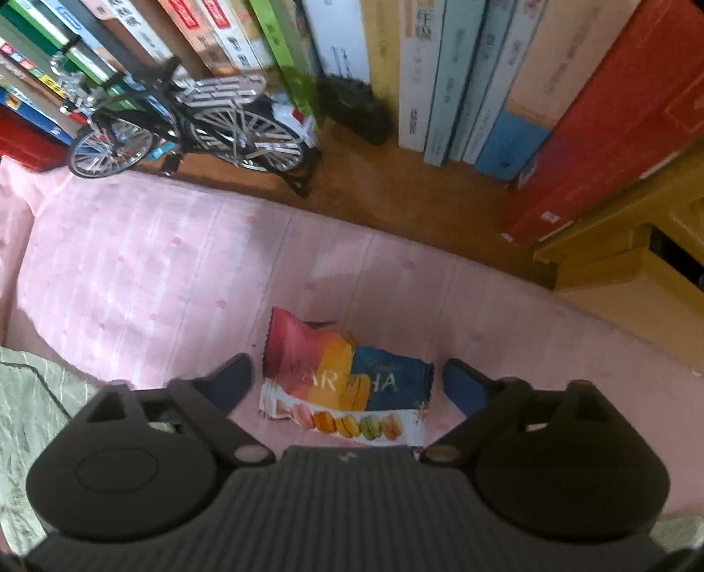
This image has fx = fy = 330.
From the camera, how far is the spot at pixel column 359, row 540?
A) 5 centimetres B) 8 centimetres C) 11 centimetres D) 4 centimetres
=> D)
How much more depth does the spot at pixel column 202, row 152 have than the spot at pixel column 177, row 65?
A) 3 centimetres B) 5 centimetres
=> B)
From this vantage point, how far off is the pink striped cloth seen at column 145, row 264?
A) 38 centimetres B) 18 centimetres
=> B)
does the spot at pixel column 130, row 167 sit further than 34 centimetres away from the lens
A) No B) Yes
=> A)
